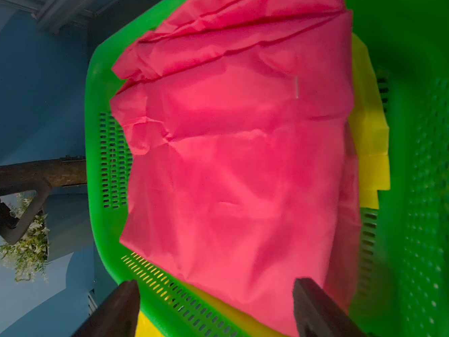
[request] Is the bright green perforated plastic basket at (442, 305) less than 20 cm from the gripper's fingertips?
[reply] Yes
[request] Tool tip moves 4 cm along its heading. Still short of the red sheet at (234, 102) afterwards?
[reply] Yes
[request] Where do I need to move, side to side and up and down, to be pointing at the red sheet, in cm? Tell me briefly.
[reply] I'd say 1.5 cm to the right and 6.1 cm up.
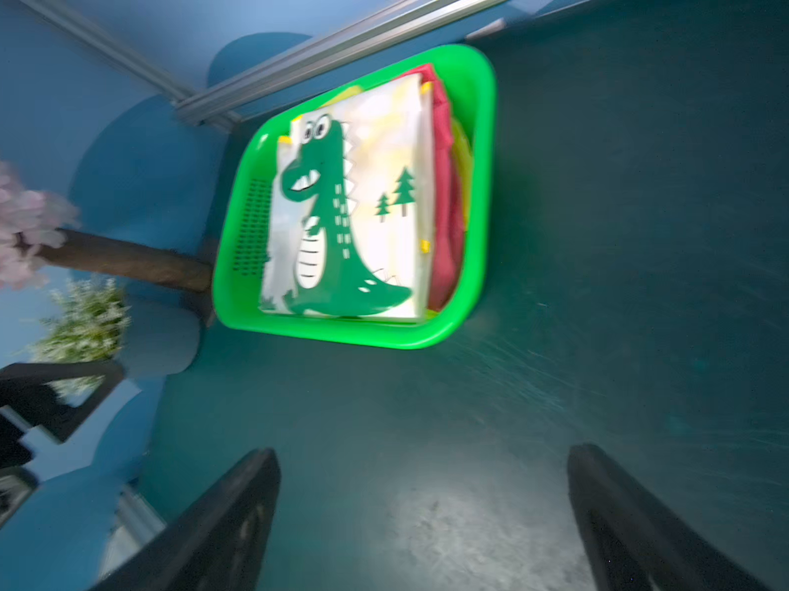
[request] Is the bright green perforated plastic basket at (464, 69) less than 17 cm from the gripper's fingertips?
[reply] No
